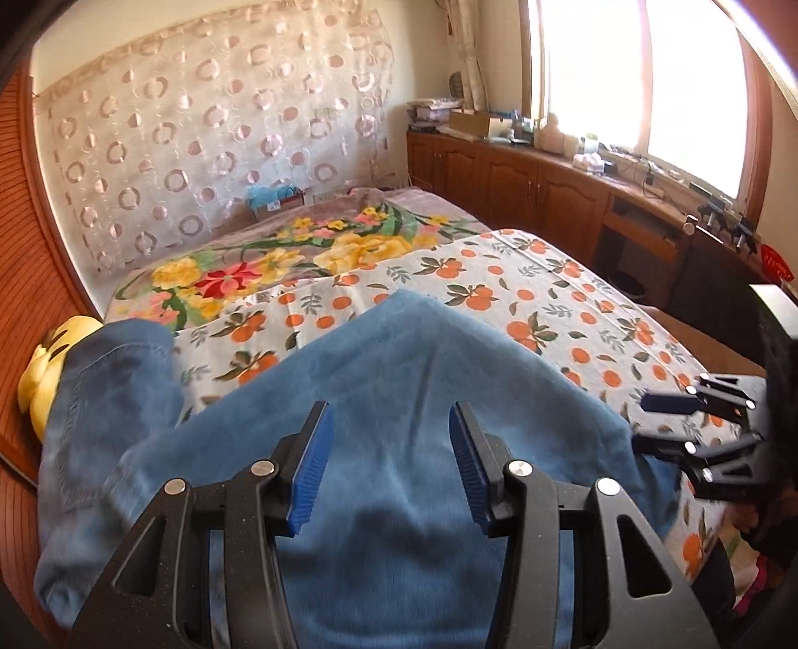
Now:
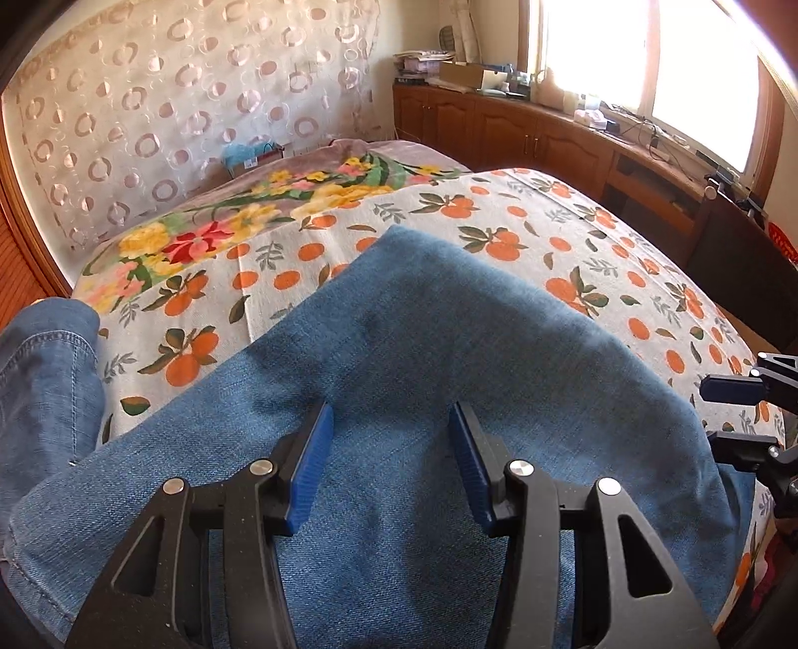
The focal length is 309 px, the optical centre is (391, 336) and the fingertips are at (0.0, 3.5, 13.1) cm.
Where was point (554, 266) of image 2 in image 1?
[517, 313]
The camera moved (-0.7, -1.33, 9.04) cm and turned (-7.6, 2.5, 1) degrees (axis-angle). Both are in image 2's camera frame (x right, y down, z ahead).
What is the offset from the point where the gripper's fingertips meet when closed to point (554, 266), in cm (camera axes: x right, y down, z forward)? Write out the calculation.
In image 1: (517, 313)
Lens distortion: too large to triangulate
Depth by eye ≈ 19.7 cm
Right of the camera ≈ 11.8 cm
Down from the camera ≈ -5.0 cm
Offset = (right, down, depth) - fingertips = (11.8, -5.0, 19.7) - (0.0, 3.5, 13.1) = (11.8, -8.5, 6.6) cm
Between the fingers? no
